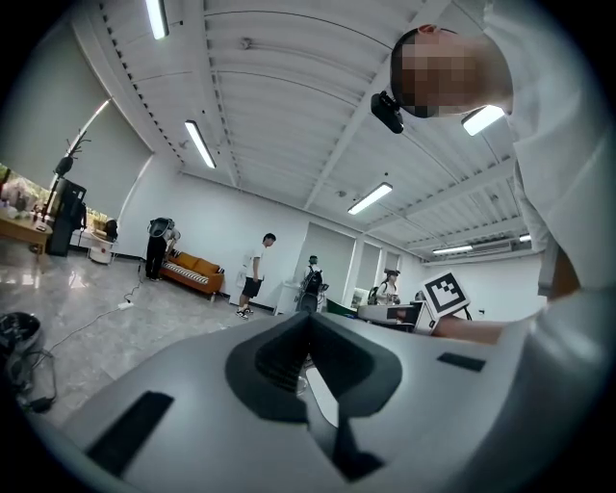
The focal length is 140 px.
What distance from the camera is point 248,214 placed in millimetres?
3510

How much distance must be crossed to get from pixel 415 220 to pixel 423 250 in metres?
2.048

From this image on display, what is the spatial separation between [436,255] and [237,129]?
6.598m

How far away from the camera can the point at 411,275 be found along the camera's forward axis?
4.456 m

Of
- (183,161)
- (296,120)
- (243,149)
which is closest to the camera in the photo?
(296,120)

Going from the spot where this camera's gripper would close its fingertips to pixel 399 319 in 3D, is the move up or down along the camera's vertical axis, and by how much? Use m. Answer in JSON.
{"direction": "down", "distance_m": 0.083}

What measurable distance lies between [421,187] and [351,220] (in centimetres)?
208.8

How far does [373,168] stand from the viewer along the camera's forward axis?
202.9 centimetres

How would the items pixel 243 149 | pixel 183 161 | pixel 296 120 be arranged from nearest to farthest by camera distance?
pixel 296 120 → pixel 243 149 → pixel 183 161

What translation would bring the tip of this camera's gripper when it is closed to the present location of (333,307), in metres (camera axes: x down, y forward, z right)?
(1.371, 2.963, 0.569)

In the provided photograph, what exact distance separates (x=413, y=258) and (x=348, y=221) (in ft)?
9.852

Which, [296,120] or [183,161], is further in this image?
[183,161]

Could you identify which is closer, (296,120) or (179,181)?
(296,120)

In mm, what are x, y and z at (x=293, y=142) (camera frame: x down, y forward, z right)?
(-1566, 1945, -224)

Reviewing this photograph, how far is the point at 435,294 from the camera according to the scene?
19.4cm

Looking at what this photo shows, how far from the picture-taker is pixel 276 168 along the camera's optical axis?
2.676 m

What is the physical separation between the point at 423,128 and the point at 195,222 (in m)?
4.697

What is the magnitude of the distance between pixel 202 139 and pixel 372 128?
2501 millimetres

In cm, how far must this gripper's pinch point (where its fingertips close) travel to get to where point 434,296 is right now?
22.7

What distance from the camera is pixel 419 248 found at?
12.871 feet

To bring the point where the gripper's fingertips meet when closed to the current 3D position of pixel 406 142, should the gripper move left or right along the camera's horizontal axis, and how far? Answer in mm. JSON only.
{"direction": "right", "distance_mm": 1237}

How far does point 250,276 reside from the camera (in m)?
2.497

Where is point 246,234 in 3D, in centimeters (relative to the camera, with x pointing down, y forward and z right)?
(-24.3, 342.0, -150.1)

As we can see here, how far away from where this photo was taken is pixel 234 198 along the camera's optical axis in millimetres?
3478

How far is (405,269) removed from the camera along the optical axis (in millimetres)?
4428

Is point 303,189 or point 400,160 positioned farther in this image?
point 303,189

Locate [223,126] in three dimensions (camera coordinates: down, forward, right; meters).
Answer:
(-1.924, 1.783, -1.369)
